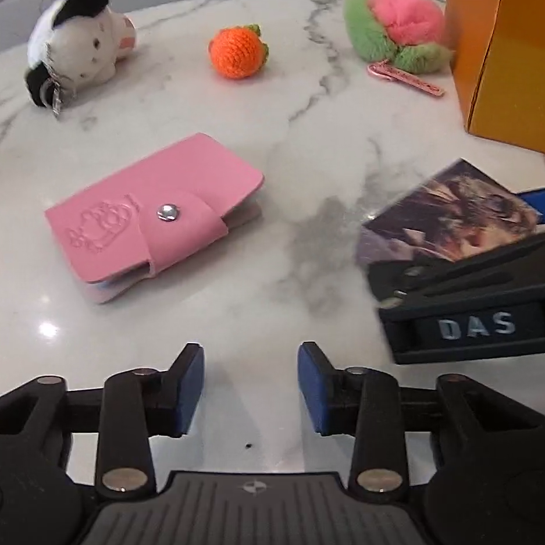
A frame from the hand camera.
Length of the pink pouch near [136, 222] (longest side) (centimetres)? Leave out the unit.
9.9
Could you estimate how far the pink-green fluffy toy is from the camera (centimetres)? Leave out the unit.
30.6
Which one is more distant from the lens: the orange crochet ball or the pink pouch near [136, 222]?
orange crochet ball
